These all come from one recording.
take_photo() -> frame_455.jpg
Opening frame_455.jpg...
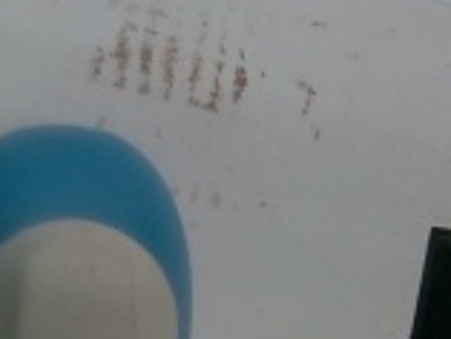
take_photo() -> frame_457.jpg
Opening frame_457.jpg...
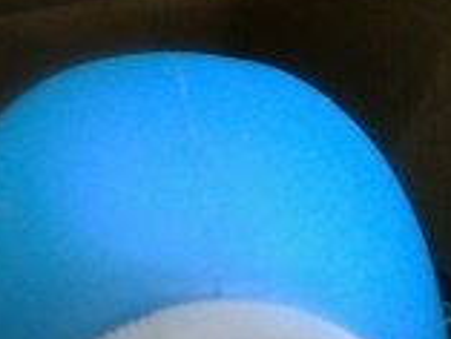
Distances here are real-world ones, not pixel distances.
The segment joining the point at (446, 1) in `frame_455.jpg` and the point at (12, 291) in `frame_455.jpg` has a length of 30.1 cm.
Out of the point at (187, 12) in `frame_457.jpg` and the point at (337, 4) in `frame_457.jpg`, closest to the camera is the point at (337, 4) in `frame_457.jpg`.
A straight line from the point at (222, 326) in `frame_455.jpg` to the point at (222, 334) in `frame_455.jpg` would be 0.4 cm long.
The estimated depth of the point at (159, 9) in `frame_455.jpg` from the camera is 29.0 cm.
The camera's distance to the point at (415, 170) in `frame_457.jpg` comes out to 11.4 cm.
